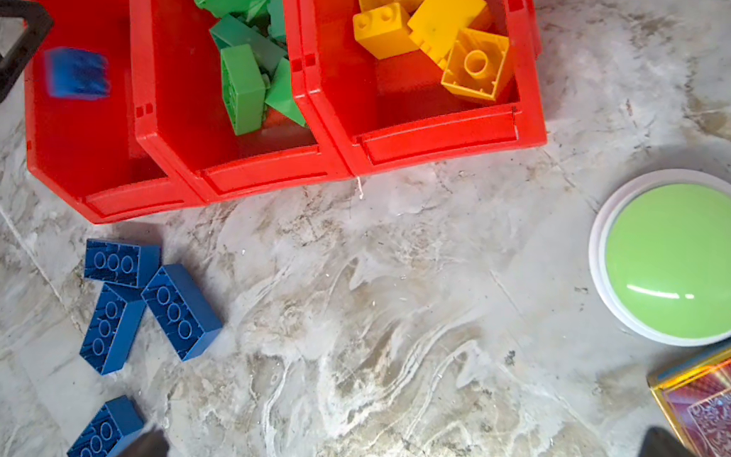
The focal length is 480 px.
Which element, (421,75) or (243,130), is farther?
(243,130)

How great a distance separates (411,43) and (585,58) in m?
0.108

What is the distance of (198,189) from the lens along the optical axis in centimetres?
34.9

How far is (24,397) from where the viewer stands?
1.648ft

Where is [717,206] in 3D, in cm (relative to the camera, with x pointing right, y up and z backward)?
(16.9, 1.0, -21.5)

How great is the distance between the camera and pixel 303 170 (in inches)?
12.38

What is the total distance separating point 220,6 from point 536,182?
25.1 cm

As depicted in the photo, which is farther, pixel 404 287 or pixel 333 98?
pixel 404 287

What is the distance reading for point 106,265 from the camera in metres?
0.420

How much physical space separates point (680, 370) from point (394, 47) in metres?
0.238

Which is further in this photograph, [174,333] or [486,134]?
[174,333]

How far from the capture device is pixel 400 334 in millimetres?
325

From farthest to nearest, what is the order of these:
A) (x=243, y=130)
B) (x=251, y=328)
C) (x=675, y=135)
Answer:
(x=251, y=328) > (x=243, y=130) > (x=675, y=135)

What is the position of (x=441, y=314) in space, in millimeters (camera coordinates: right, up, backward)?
(51, -51, -312)

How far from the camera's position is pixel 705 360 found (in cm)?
23.3

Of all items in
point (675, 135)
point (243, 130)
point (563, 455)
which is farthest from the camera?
point (243, 130)

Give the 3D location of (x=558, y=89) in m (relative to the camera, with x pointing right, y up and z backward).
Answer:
(0.117, 0.080, -0.275)

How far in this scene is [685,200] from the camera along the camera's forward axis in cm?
22.1

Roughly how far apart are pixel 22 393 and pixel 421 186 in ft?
1.461

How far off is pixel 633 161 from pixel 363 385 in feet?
0.721

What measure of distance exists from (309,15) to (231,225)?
183mm

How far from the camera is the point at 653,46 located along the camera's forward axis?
251 millimetres

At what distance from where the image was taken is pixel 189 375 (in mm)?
408
